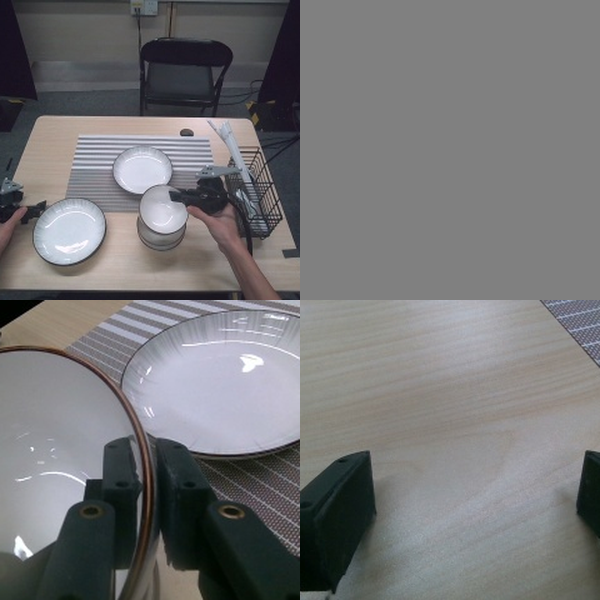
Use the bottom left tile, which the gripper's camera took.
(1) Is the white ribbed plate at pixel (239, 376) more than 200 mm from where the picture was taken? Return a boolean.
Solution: true
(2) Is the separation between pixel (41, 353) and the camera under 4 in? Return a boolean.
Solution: false
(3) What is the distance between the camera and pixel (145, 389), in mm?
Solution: 291 mm
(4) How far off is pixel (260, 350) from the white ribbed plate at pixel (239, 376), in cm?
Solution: 3.8 cm
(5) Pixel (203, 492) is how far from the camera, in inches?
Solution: 3.1 in
